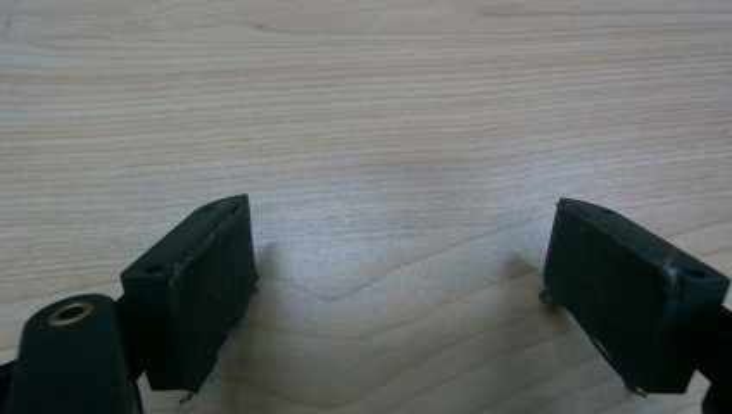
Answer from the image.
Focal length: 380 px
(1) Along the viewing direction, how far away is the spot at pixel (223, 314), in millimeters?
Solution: 76 mm.
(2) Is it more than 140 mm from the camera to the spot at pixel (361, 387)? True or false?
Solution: False.
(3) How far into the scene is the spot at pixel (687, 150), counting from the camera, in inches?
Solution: 4.8 in.
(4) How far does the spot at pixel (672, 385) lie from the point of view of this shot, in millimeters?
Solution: 66 mm.
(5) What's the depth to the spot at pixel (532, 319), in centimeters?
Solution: 9.7 cm.
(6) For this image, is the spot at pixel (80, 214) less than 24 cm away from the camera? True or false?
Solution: True.
